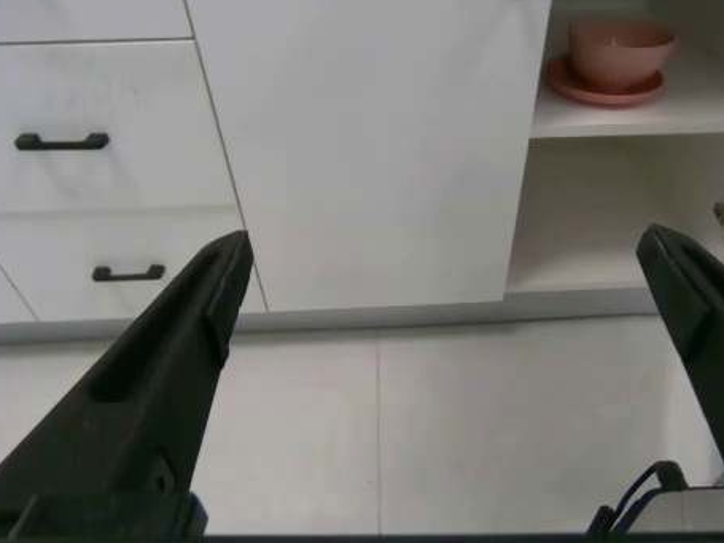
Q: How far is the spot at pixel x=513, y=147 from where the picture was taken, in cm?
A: 67.5 centimeters
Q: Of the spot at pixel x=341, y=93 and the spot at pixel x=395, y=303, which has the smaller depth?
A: The spot at pixel x=341, y=93
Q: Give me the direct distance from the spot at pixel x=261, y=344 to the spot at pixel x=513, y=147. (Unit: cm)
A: 55.0 centimeters
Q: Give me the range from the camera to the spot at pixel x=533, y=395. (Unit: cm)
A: 83.7 centimeters
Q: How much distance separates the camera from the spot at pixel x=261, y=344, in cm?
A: 95.2 centimeters
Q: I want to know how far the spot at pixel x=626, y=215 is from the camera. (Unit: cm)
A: 95.5 centimeters
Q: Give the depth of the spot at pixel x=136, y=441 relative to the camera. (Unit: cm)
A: 7.7 centimeters
